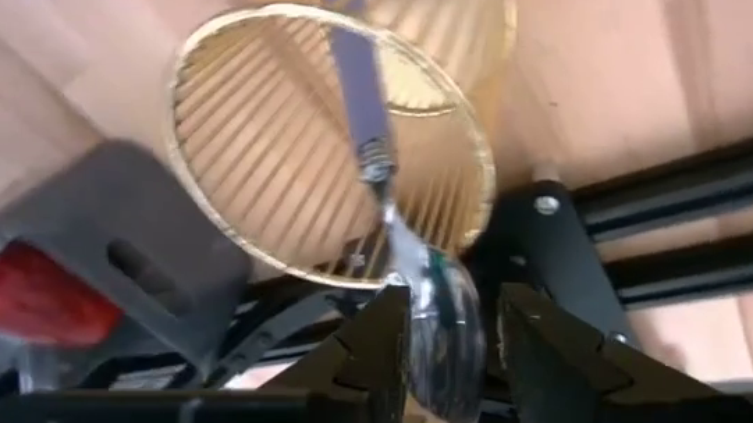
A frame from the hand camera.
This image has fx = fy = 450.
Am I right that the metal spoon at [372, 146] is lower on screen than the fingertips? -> No.
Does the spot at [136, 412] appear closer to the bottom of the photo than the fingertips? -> Yes.
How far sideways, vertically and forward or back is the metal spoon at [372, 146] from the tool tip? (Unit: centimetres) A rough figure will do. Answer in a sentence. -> Move the gripper 2 cm to the left, 3 cm up and 3 cm forward.
